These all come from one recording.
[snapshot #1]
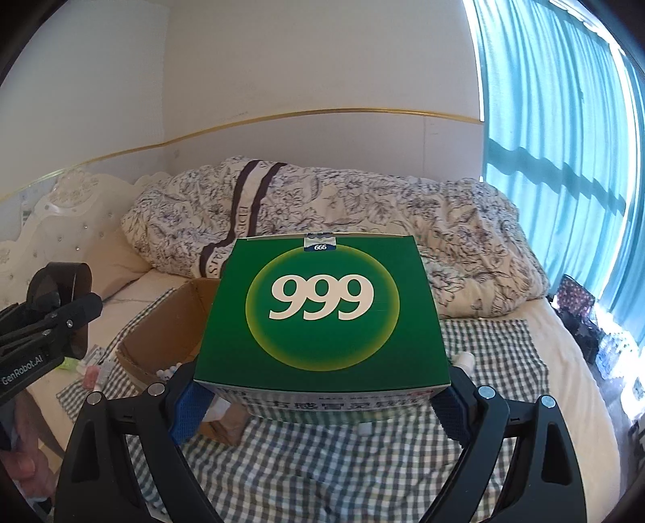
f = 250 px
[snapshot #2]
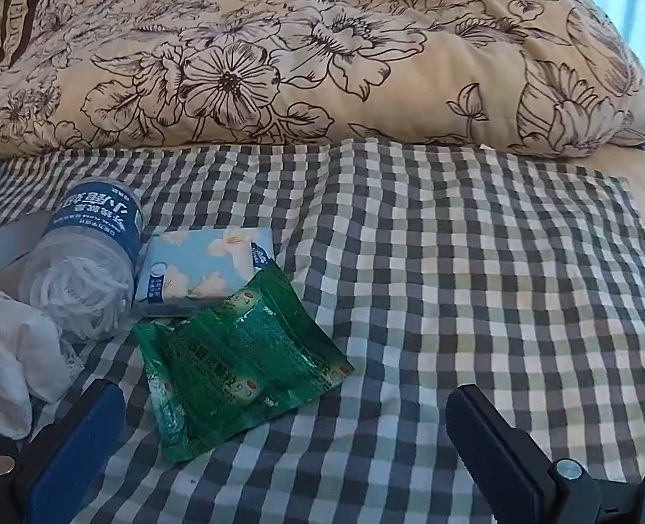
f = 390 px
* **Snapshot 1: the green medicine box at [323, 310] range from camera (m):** 0.090
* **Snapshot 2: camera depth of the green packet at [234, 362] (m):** 0.159
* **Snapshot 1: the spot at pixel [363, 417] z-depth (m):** 0.098
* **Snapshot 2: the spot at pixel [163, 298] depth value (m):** 0.187
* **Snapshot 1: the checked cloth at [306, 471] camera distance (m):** 0.272
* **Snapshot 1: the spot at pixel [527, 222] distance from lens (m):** 1.125
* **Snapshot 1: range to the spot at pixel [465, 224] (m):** 0.632
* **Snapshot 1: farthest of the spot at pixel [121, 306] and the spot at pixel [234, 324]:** spot at pixel [121, 306]
